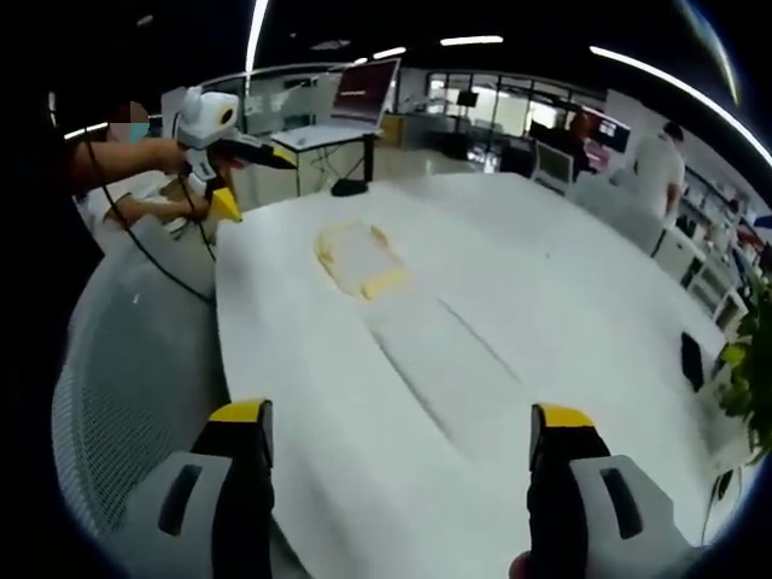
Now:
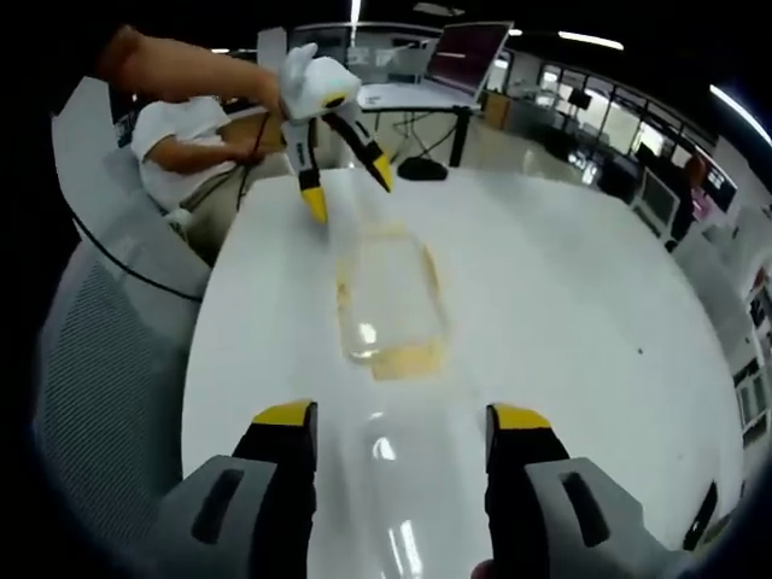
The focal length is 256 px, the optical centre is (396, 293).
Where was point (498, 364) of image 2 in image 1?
[442, 275]
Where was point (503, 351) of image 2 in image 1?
[442, 268]
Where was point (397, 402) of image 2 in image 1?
[388, 306]
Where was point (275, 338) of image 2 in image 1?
[290, 299]
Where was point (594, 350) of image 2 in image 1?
[507, 258]
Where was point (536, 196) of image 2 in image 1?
[438, 185]
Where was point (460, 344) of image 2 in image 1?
[413, 270]
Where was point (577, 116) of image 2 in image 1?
[467, 115]
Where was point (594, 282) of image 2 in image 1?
[495, 225]
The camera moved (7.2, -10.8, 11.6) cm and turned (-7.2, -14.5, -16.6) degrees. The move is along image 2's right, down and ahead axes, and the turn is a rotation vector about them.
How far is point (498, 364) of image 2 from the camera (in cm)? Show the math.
In image 1: (442, 275)
Lens distortion: too large to triangulate
Estimated depth ≈ 23.2 cm
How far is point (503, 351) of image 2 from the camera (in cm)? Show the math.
In image 1: (442, 268)
Lens distortion: too large to triangulate
Estimated depth ≈ 24.1 cm
